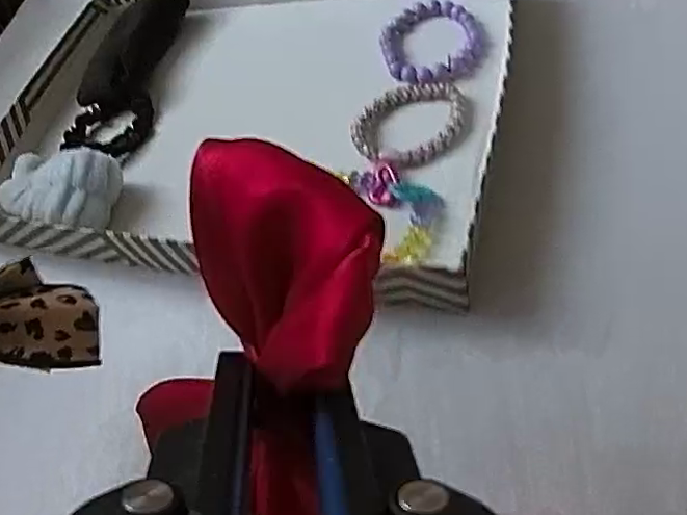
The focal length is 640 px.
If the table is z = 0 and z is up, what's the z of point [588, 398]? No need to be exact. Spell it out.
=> zero centimetres
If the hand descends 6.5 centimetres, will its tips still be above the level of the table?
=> yes
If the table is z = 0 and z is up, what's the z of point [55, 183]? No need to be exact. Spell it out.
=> four centimetres
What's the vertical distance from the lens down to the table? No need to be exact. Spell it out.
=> twenty-five centimetres
